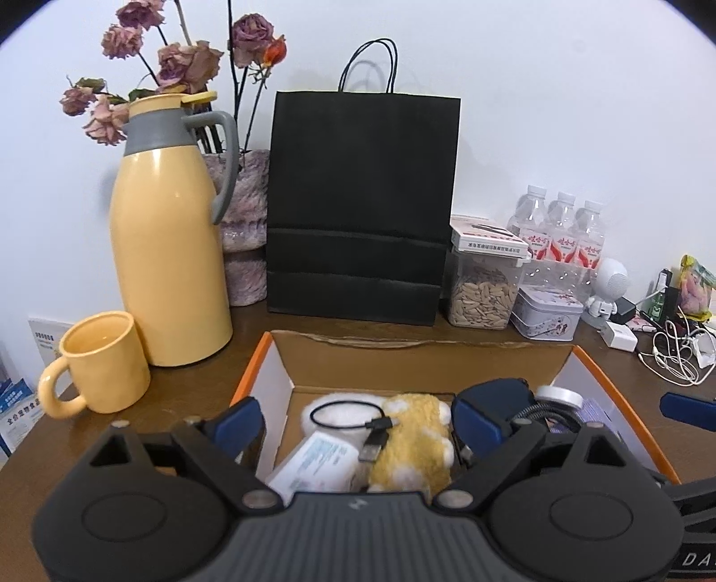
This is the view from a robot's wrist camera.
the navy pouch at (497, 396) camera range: 23.6 centimeters
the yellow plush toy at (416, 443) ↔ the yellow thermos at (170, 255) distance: 29.6 centimeters
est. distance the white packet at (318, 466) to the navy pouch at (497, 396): 14.3 centimeters
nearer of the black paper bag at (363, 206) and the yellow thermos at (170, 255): the yellow thermos
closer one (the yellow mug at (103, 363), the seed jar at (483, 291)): the yellow mug
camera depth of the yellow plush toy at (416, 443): 20.0 centimeters
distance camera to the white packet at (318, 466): 18.1 centimeters
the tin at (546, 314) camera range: 44.5 centimeters
